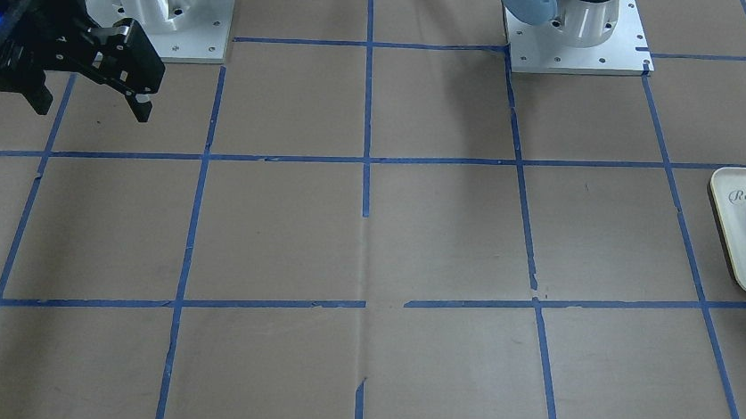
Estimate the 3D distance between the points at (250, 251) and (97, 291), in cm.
20.8
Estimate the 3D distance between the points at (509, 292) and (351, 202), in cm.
26.9
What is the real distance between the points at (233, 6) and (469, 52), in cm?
43.1
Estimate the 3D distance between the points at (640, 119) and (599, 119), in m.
0.069
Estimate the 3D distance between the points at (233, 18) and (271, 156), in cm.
30.6
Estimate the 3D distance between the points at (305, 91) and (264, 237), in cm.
27.5
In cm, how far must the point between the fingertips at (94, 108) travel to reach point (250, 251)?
36.1
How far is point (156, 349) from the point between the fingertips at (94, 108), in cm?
36.7
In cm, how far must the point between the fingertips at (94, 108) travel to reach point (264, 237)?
36.7
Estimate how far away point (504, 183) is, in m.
0.961
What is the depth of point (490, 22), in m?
1.137
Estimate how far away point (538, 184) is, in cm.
96.2
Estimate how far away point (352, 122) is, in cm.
100.2
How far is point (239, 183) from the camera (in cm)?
94.0
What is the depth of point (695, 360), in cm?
83.5
